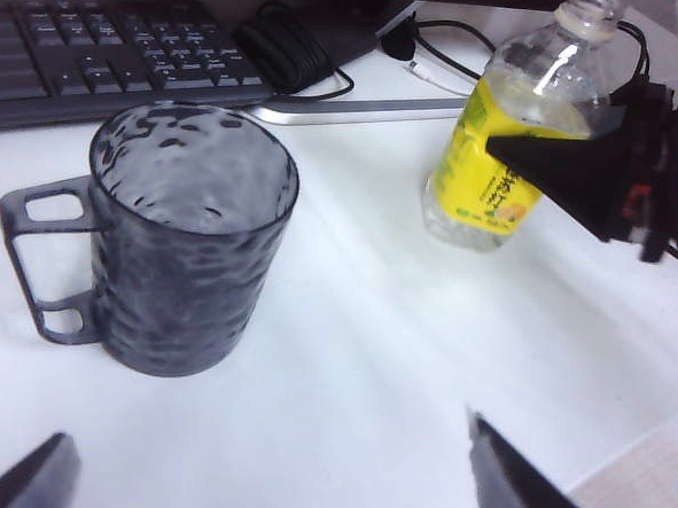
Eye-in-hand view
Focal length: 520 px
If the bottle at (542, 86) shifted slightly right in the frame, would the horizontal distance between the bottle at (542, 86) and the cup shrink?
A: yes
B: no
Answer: B
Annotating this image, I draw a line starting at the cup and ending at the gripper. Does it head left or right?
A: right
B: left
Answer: A
